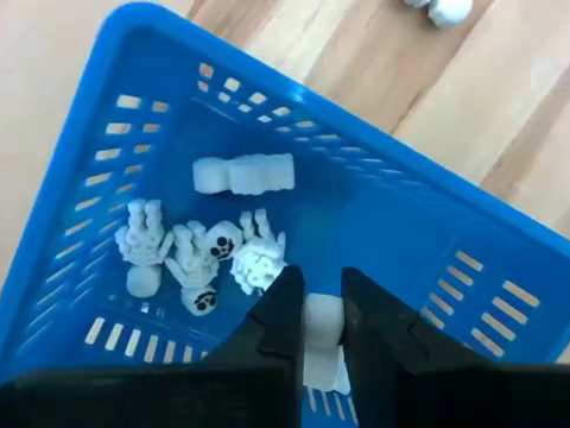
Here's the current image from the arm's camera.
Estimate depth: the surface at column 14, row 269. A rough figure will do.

approx. 8 cm

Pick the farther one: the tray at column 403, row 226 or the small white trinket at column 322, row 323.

the tray

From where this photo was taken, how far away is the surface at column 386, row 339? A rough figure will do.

approx. 7 cm

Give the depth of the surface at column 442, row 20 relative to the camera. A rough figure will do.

approx. 13 cm

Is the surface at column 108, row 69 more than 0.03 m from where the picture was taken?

yes

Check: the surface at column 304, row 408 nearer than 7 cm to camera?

no

